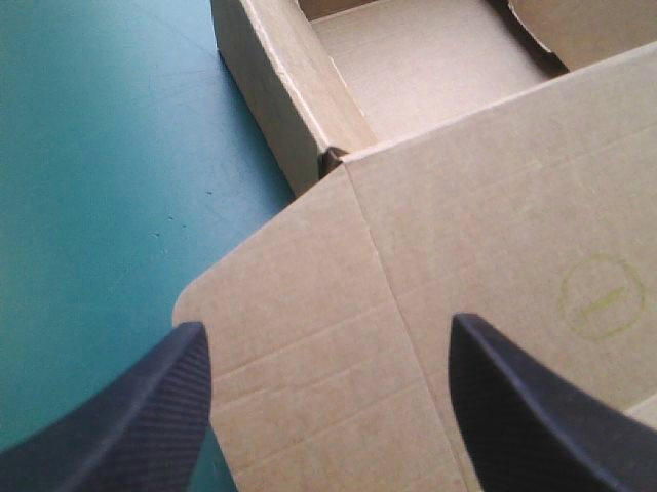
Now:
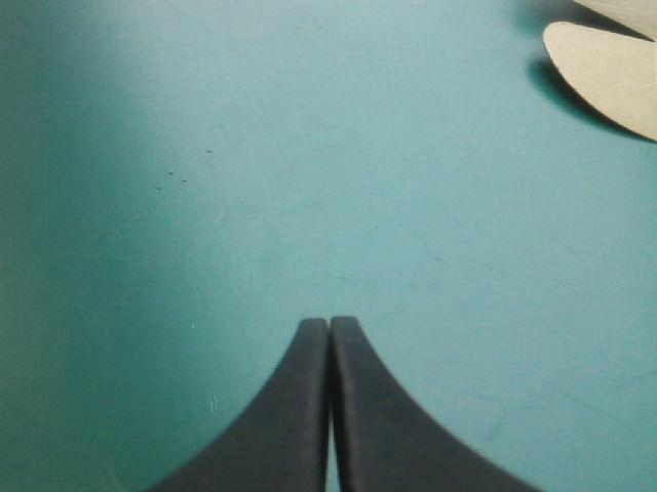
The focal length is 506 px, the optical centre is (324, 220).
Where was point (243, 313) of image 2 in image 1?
hidden
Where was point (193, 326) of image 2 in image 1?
hidden
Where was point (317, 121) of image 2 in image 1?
hidden
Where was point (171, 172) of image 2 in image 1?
[173, 219]
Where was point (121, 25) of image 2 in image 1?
[118, 55]
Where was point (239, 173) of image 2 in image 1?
[241, 221]
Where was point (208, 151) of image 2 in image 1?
[210, 195]
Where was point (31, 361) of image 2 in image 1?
[36, 423]
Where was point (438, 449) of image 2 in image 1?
on the gripper
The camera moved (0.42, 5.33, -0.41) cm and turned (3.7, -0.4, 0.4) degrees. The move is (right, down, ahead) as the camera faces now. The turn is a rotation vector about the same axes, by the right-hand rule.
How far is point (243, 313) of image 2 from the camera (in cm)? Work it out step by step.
In image 1: hidden, so can't triangulate
Estimated depth ≈ 28.9 cm
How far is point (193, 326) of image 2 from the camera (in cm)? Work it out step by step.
In image 1: hidden, so can't triangulate
Estimated depth ≈ 28.5 cm
